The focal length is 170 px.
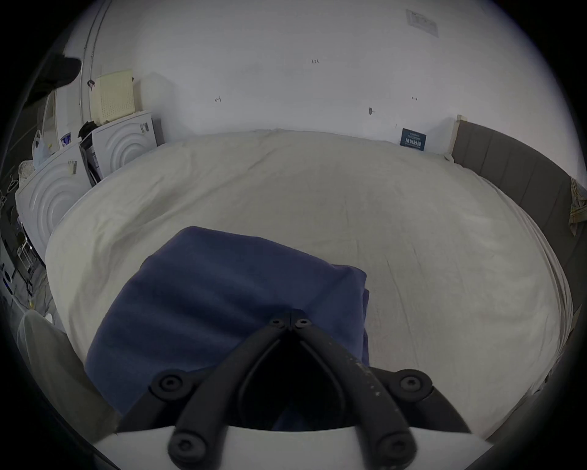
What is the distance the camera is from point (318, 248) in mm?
188

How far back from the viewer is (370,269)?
16.7cm

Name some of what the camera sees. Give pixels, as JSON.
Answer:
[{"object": "shirt", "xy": [222, 286]}, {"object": "grey headboard", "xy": [507, 171]}]

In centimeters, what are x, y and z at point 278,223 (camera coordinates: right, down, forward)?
(-2.0, -1.5, 21.9)

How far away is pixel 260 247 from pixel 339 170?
0.977ft

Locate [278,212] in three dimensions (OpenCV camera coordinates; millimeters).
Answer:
(-21, -31, 236)

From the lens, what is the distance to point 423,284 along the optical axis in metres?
0.15

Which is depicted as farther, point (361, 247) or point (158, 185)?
point (158, 185)

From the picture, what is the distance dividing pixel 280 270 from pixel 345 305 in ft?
0.17

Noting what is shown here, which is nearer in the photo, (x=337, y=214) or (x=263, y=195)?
(x=337, y=214)

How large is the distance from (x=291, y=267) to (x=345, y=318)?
5.1 centimetres

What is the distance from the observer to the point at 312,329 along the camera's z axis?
8.0 cm

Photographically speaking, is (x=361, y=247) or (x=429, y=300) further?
(x=361, y=247)

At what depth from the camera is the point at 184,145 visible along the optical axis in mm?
684

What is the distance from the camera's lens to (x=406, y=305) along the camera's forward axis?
13.3 cm

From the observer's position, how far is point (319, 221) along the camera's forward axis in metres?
0.22

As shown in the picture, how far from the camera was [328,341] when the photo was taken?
0.07 metres

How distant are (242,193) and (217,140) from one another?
609 mm
